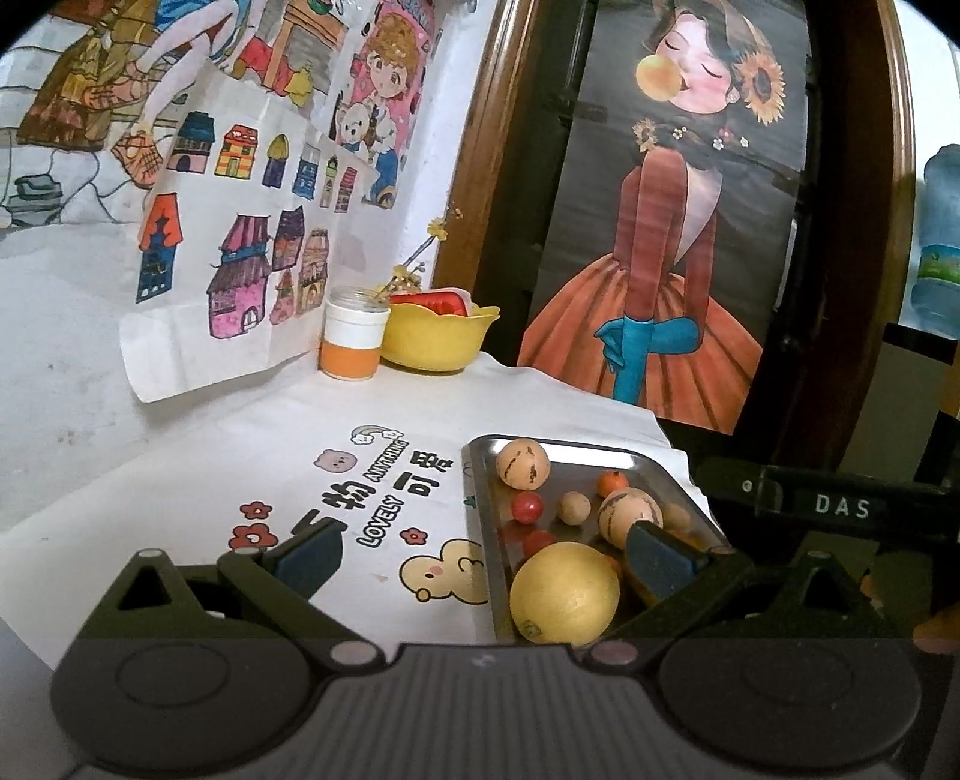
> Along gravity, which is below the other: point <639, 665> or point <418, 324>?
point <418, 324>
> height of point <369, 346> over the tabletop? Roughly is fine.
2 inches
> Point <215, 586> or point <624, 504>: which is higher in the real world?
point <215, 586>
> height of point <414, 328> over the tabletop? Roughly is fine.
3 inches
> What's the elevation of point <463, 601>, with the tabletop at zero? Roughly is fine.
0 inches
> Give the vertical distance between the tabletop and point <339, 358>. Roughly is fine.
1 inch
